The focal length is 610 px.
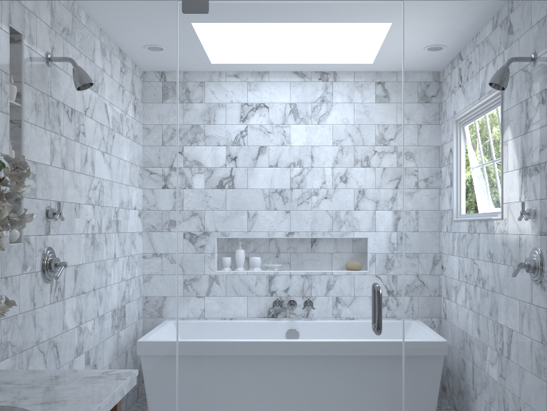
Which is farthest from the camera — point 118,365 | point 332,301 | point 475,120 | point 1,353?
point 475,120

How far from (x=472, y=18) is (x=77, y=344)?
5.20 m

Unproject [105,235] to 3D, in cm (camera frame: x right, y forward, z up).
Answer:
(-160, 592, -29)

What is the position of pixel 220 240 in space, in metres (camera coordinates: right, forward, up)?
(-0.57, 6.59, -0.37)

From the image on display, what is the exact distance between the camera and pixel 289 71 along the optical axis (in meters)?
7.39

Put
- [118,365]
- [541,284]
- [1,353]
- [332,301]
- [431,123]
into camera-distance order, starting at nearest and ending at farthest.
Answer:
[1,353] < [541,284] < [118,365] < [332,301] < [431,123]

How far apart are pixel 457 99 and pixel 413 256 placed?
189 cm

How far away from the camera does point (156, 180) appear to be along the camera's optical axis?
6907 mm

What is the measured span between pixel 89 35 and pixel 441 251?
14.5 feet

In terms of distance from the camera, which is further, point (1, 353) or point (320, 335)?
point (320, 335)

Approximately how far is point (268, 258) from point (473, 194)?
8847mm

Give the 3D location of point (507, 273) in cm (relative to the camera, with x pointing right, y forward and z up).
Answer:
(204, 528, -59)

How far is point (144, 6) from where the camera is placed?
666 cm

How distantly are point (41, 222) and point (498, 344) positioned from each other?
13.2 ft

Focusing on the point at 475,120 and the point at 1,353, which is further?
the point at 475,120

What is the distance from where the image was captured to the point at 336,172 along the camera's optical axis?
680 cm

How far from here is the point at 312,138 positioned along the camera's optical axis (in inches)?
276

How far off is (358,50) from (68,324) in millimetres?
4479

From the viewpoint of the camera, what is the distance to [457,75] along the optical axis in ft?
23.0

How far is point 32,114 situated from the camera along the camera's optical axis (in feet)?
18.9

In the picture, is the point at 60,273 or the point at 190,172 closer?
the point at 60,273

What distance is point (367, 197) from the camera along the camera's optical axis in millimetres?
6675

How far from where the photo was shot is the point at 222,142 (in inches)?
277
